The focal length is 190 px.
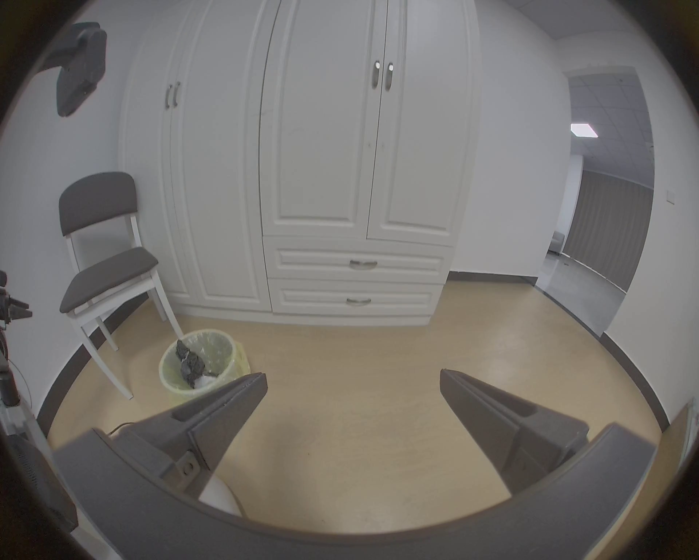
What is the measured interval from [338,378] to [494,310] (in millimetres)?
1181

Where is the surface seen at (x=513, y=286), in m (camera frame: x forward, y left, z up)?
(1.516, -1.633, -0.059)

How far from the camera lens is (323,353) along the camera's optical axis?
2.503 feet

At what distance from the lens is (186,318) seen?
81.9 cm

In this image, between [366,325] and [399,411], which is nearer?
[399,411]

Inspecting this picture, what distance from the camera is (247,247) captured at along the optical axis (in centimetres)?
68.8

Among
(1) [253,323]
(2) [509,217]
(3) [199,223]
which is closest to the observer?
(3) [199,223]

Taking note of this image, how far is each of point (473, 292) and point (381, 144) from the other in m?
1.307

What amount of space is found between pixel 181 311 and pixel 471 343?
1.565m

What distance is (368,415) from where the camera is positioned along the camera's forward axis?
535 millimetres

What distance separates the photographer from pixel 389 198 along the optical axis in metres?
0.639

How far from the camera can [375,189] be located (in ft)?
2.043

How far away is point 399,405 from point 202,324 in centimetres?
97.8

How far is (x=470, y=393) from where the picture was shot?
66 mm

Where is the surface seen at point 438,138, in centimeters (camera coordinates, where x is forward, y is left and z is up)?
(53.7, -31.8, 50.2)

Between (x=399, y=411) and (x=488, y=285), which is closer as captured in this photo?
(x=399, y=411)

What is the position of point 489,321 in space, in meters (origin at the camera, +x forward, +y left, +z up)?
(1.025, -0.892, -0.261)

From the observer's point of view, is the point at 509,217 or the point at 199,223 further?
the point at 509,217

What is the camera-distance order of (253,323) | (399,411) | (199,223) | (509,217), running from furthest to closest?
(509,217)
(253,323)
(199,223)
(399,411)

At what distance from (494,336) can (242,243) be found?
1356 millimetres

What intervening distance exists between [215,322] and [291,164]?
2.723 ft

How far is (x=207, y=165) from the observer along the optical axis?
519mm

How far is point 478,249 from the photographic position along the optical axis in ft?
4.462
